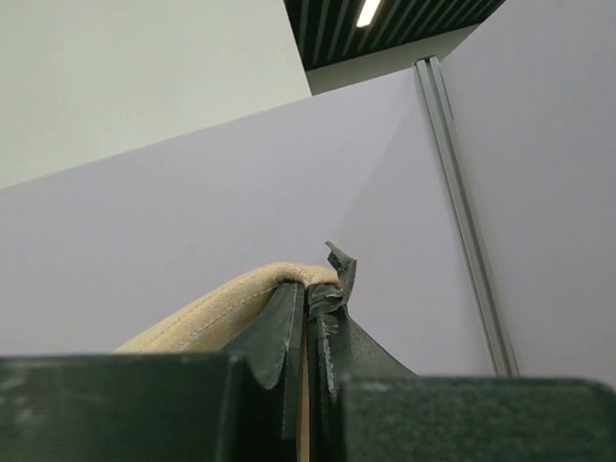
Q1. Could you work out the distance between the spot at (562,114) and the spot at (25,76)? I need it in centimetres. Return JSON.
A1. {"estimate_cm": 84.8}

Q2. How far off is the spot at (586,289) from the spot at (302,211)? I need it in centimetres. Return JSON.
A2. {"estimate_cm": 40.6}

Q3. Seen from the camera, which is farther off, the spot at (25,76) or the spot at (271,344)? Return JSON.
A3. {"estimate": "spot at (25,76)"}

Q4. For this image, determine the depth of the spot at (586,289). I need it in centimetres. Return JSON.
A4. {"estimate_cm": 53.1}

Q5. How far does the camera sit from the spot at (562,114)? I need it in centimetres. Return JSON.
A5. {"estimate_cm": 50.4}

